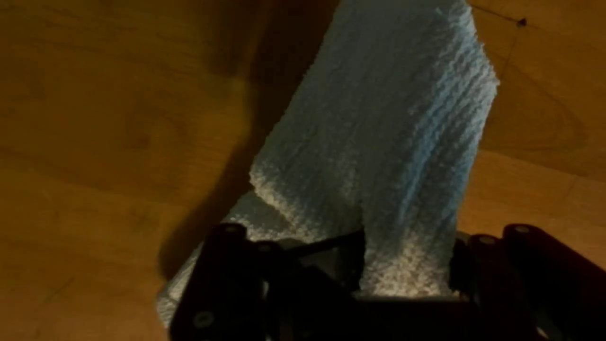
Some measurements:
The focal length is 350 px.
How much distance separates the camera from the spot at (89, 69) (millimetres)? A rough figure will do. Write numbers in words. One hundred seventy-five millimetres
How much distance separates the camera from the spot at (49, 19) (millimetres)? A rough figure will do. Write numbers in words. One hundred sixty-seven millimetres
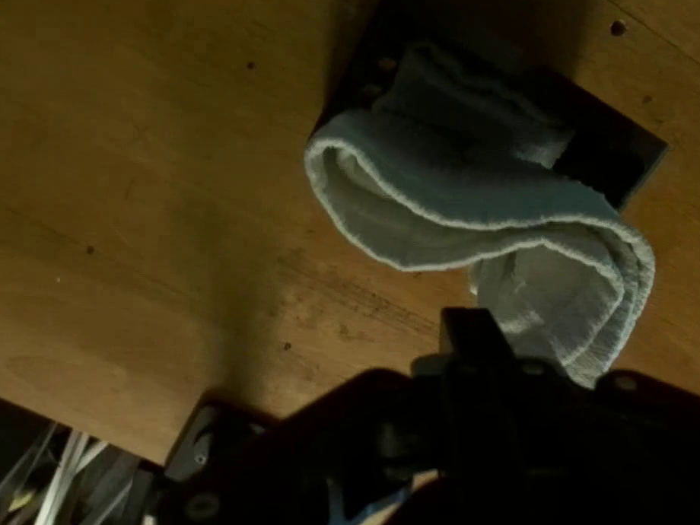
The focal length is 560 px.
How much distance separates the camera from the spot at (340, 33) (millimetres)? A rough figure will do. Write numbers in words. Three hundred thirty-eight millimetres
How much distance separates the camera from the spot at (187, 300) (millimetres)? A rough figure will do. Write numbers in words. Four hundred eight millimetres
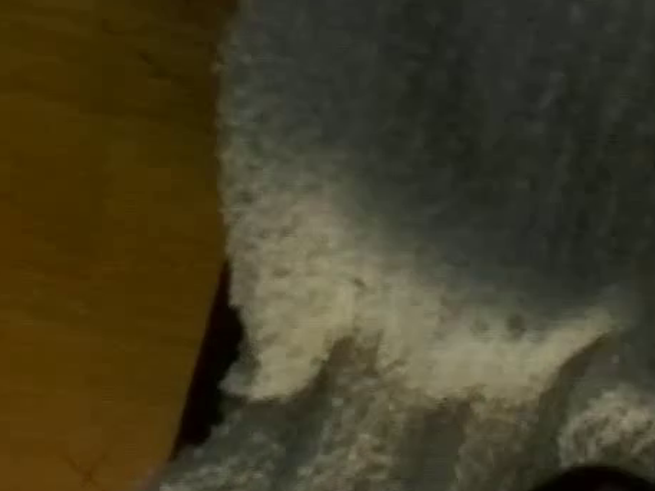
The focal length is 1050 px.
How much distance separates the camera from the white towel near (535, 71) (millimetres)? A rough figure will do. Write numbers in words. One hundred sixty-eight millimetres
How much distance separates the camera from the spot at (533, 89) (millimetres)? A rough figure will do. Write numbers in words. One hundred sixty-eight millimetres
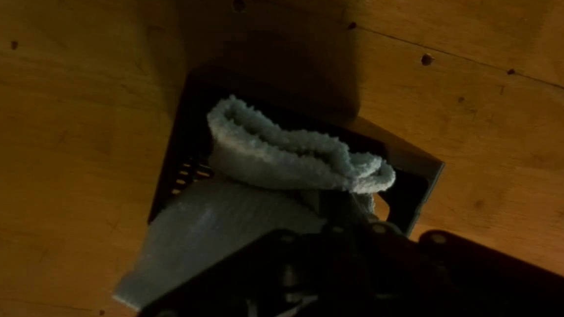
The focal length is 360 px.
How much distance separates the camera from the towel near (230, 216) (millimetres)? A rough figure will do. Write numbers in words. One hundred sixty-one millimetres
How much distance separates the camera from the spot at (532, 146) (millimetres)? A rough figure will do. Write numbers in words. Three hundred thirty-five millimetres
